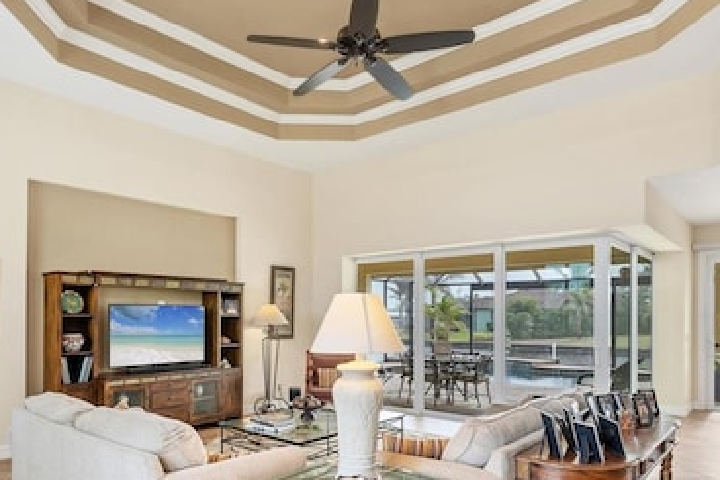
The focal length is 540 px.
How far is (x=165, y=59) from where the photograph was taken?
5404 millimetres

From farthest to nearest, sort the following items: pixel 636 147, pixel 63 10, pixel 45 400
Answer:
pixel 636 147 → pixel 63 10 → pixel 45 400

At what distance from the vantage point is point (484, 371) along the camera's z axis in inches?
255

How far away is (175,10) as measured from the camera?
5.00 m

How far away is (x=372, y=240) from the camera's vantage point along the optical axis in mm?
7284

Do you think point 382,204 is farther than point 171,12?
Yes

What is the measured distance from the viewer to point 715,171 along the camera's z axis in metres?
5.20

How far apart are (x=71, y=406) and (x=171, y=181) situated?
12.5 ft

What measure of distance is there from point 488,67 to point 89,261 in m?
4.54

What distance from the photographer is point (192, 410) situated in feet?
18.8

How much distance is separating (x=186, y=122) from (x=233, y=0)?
1.71 m

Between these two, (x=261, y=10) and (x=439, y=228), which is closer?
(x=261, y=10)

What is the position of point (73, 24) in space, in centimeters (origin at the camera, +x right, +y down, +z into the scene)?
(-244, -179, 470)

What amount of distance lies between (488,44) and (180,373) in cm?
458

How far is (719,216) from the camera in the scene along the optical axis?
7369 millimetres

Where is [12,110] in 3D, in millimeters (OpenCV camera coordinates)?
(-3224, -1172, 4995)

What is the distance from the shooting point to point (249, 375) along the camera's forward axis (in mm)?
6783

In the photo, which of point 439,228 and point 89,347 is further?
point 439,228

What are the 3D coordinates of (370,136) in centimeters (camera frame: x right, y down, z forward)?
(10, -120, 672)

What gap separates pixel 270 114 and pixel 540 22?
3.03 metres

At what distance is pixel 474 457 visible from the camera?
2.48 m

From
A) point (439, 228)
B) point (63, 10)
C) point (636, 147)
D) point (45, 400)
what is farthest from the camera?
point (439, 228)

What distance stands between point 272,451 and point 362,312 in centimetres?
89
